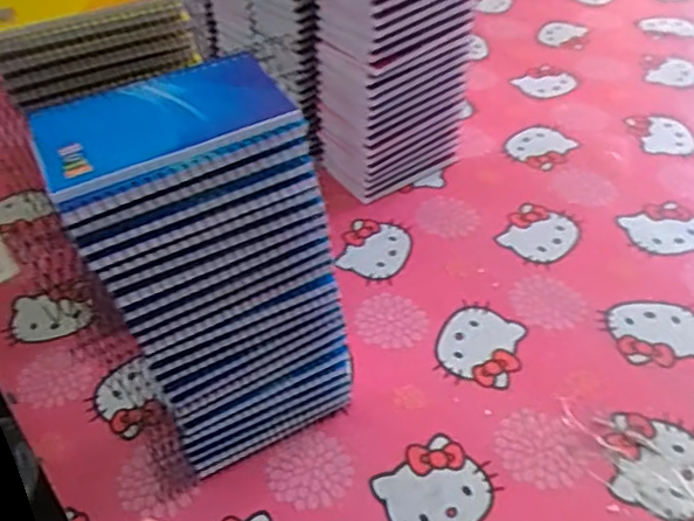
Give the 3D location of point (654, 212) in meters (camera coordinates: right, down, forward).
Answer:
(0.316, -0.050, 0.692)

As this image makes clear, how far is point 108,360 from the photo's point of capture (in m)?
0.602

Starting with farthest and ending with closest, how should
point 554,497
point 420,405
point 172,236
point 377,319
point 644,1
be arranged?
point 644,1 > point 377,319 > point 420,405 > point 554,497 > point 172,236

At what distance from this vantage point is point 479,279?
0.644 metres

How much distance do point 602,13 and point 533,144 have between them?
15.56 inches

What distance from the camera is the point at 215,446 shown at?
0.499m

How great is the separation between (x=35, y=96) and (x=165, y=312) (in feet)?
0.635

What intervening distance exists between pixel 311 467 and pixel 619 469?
0.749ft

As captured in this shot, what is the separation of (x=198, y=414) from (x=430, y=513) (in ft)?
0.589

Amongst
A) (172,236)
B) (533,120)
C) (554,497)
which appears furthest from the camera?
(533,120)

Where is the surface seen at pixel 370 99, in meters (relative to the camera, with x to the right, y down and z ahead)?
(0.023, -0.154, 0.647)

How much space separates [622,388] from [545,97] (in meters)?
0.458

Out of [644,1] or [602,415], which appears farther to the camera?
[644,1]

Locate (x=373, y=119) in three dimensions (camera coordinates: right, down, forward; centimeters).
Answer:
(2.6, -13.9, 66.5)

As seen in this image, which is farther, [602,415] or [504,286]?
[504,286]

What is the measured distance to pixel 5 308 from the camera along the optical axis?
2.157ft

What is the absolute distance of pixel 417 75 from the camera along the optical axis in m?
0.666

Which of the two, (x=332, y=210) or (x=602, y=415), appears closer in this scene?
(x=602, y=415)

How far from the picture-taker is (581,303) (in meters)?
0.613

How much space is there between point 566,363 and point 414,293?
0.151 metres

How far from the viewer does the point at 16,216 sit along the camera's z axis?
2.508 feet

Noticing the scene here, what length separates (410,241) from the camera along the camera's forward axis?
0.691 metres

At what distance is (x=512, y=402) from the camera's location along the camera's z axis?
0.541 m
